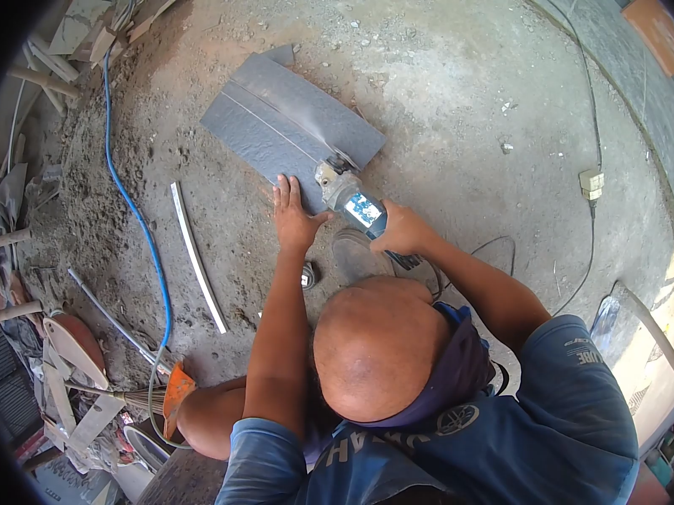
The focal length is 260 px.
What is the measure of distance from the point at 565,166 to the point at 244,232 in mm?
894

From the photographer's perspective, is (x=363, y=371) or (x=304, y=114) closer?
(x=363, y=371)

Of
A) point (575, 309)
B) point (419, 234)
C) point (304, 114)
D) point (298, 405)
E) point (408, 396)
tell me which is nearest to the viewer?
point (408, 396)

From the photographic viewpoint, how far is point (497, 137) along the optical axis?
494mm

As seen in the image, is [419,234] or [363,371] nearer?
[363,371]

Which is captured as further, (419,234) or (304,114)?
(304,114)

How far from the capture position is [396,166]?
56.5cm

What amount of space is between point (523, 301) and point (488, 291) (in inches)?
2.12

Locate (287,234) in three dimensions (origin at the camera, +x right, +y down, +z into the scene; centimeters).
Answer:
(-9.0, -3.3, 46.3)

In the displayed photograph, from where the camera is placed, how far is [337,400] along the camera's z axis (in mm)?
179

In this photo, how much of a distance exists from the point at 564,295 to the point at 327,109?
83.1 cm

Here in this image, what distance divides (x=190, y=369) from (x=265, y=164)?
0.811 metres

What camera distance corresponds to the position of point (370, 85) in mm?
514

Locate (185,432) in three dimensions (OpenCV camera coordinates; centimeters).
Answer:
(-24.3, 27.3, 27.6)

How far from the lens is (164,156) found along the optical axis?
66.1cm

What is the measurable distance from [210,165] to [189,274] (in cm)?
34.5

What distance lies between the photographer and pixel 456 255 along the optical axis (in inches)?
13.84

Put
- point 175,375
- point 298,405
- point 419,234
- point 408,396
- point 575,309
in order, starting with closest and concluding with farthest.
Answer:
point 408,396, point 298,405, point 419,234, point 575,309, point 175,375

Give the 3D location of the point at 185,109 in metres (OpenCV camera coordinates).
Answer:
(-0.485, -0.446, 0.619)

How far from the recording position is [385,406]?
0.552ft

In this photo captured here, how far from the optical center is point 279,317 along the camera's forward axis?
359 mm

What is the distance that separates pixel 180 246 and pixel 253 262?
0.278 meters

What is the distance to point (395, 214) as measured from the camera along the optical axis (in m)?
0.416
